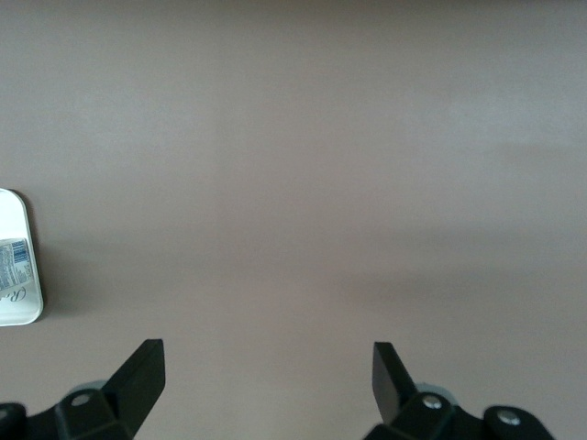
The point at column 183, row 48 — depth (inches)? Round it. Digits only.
20
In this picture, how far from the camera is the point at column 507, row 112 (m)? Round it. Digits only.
0.54
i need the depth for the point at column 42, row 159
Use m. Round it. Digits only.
0.54
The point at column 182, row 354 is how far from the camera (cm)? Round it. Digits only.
59
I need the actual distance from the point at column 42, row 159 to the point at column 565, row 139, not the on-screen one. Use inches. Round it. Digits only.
32
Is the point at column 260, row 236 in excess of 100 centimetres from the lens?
No
